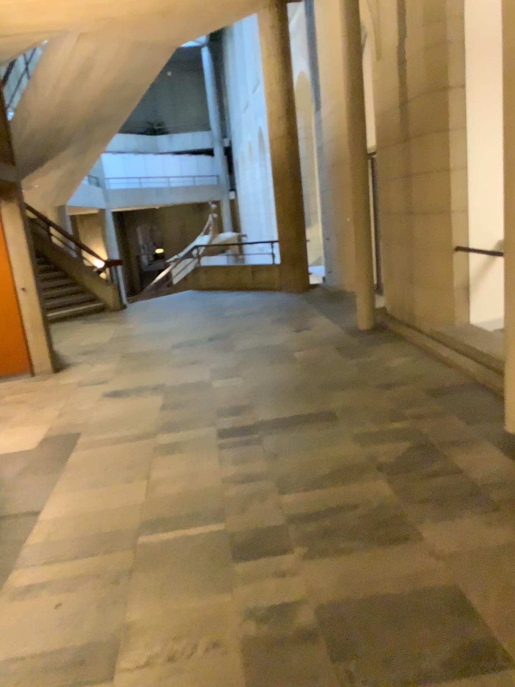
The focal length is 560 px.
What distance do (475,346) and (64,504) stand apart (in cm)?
358

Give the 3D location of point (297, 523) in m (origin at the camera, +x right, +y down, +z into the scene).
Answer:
(0.21, 0.95, 2.86)

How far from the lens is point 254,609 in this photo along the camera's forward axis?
2270mm

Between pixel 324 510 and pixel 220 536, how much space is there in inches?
22.2

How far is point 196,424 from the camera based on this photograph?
4.37m

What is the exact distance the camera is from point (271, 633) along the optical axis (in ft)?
6.99

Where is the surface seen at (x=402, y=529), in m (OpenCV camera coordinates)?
(0.70, 0.92, 2.71)

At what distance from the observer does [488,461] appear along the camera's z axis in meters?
3.29

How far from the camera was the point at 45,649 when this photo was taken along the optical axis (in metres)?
2.17

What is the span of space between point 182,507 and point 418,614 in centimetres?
143

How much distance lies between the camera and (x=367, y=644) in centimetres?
203

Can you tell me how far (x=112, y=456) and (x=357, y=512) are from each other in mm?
1825

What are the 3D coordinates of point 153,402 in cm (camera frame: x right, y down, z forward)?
(-91, 59, 497)

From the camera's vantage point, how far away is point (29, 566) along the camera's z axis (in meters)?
2.75

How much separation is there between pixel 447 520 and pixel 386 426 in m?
1.25

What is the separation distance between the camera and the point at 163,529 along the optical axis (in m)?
2.94

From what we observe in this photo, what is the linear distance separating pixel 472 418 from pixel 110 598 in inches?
105

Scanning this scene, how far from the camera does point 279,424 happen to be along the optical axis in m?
4.18
